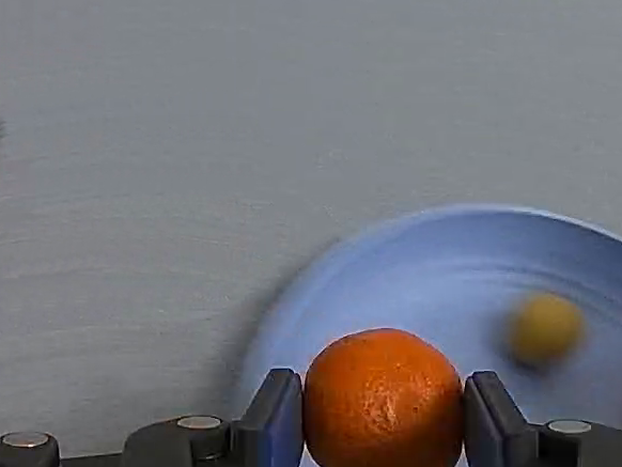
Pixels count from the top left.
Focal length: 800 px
**Question:** Cropping away the half of the image with the small yellow fruit @ 541,326, which half would be kept, left or right?
**Answer:** left

**Question:** From the viewpoint of someone looking back toward the camera, is the orange tangerine @ 382,410 left of the small yellow fruit @ 541,326?
**Answer:** no

**Question:** Is a small rightward camera yaw a good way to centre the light blue plate @ 411,257?
**Answer:** yes

**Question:** Suppose the small yellow fruit @ 541,326 were placed in the orange tangerine @ 382,410's spot. Would it appear smaller in the camera image than it does now?
**Answer:** no

